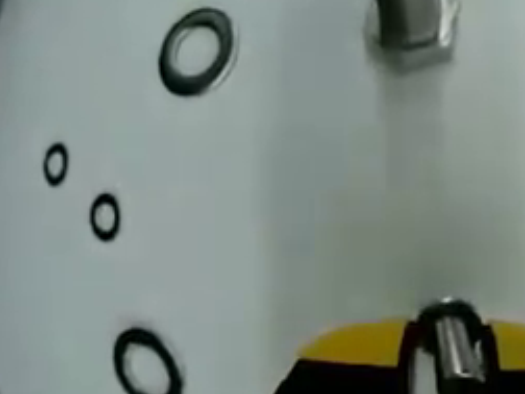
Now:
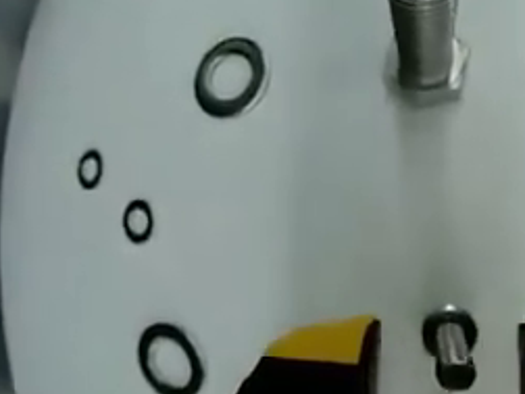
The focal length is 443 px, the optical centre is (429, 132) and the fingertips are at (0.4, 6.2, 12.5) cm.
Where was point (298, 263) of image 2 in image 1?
[276, 255]
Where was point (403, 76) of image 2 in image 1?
[386, 36]
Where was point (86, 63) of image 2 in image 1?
[53, 52]
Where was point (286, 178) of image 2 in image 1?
[259, 158]
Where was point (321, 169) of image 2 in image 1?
[298, 147]
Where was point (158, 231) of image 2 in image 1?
[125, 226]
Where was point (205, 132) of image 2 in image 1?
[172, 113]
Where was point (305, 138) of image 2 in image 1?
[278, 113]
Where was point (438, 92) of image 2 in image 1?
[427, 52]
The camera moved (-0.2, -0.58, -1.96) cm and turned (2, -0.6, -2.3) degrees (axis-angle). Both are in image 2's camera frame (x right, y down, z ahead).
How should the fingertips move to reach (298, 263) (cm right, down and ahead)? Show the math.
Match in image 1: (276, 255)
Lens distortion: too large to triangulate
Depth by eye ≈ 15.3 cm
Right of the camera ≈ -4.8 cm
Down from the camera ≈ 4.8 cm
From the fingertips = (right, down, depth) - fingertips = (-4.8, 4.8, 15.3) - (0.4, 6.2, 12.5) = (-5.2, -1.4, 2.8) cm
Is that point where the fingertips would close? no
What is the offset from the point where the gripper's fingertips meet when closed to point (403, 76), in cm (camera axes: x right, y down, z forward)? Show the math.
Match in image 1: (386, 36)
Lens distortion: small
Without the rotation = (386, 36) rotated by (-2, 0.6, 2.3) degrees = (395, 51)
Parallax in y = 51 - 76 = -25 px
Pixels from centre = 51 - 132 = -81 px
Depth = (focal length * move down - pixels from centre * move ahead) / parallax = (443 * (-0.58) - (-81) * (-1.96)) / (-25) = (-256.94 - 158.76) / (-25) = -415.7 / (-25) = 16.6 cm
Right of the camera = (x - centre x) * depth / focal length = (403 - 429) * 16.6 / 443 = -1.0 cm
Down from the camera = (y - centre y) * depth / focal length = (76 - 132) * 16.6 / 443 = -2.1 cm
From the fingertips = (right, down, depth) - fingertips = (-1.0, -2.1, 16.6) - (0.4, 6.2, 12.5) = (-1.4, -8.3, 4.1) cm
Is that point where the fingertips would close? no
